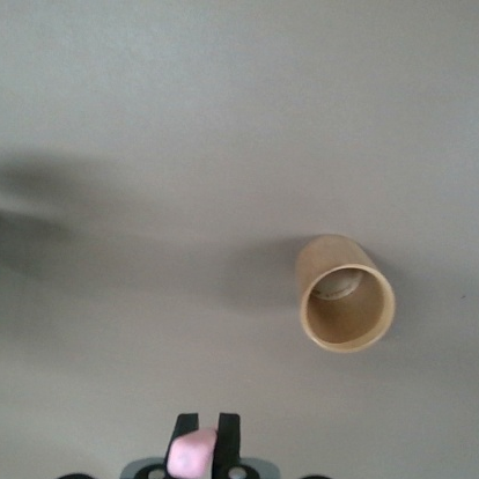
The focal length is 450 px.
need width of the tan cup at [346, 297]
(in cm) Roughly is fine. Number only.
7
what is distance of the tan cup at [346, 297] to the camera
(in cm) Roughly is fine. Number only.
48
